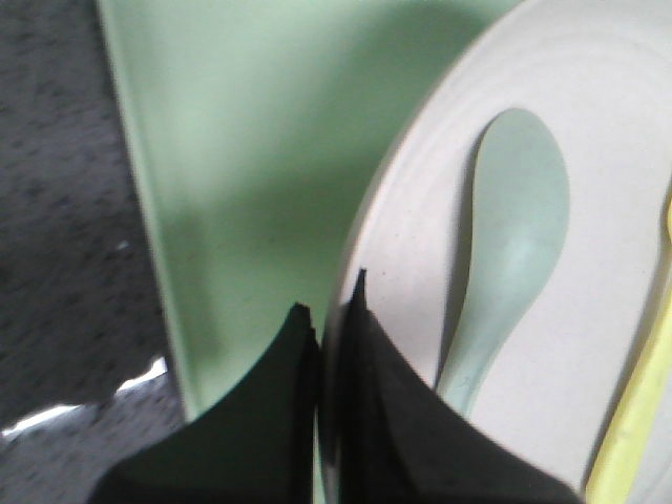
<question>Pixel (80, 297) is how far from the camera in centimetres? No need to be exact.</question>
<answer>16</answer>
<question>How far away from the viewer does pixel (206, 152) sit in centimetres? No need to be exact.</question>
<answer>18</answer>
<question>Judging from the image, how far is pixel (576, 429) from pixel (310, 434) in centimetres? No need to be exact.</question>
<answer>16</answer>
